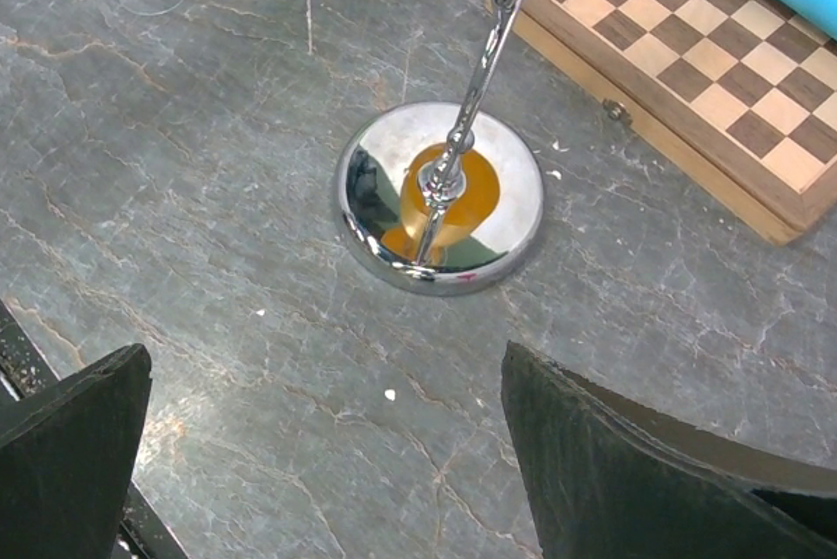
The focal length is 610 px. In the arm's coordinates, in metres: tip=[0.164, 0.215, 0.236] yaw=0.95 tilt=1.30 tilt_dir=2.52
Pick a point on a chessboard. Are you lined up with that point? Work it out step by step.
Chessboard: pixel (741, 91)
Going straight down, the gripper lands at: (329, 471)
Offset right in the image ≈ 0.298 m
Offset up in the image ≈ 0.260 m
Image right, in the arm's axes = (cos(yaw), sin(yaw)) = (cos(0.95), sin(0.95)) = (0.582, 0.813)
Image up, in the arm's axes = (-sin(yaw), cos(yaw)) = (-0.813, 0.582)
Move = offset right · image right + offset up · image up = 0.298 · (0.582, 0.813) + 0.260 · (-0.813, 0.582) = (-0.038, 0.394) m
New position = tip + move = (0.164, 0.215) + (-0.038, 0.394) = (0.126, 0.609) m
Distance to move = √((-0.038)² + 0.394²) = 0.396 m
Lined up (within 0.02 m)? 0.396 ≥ 0.02, so no
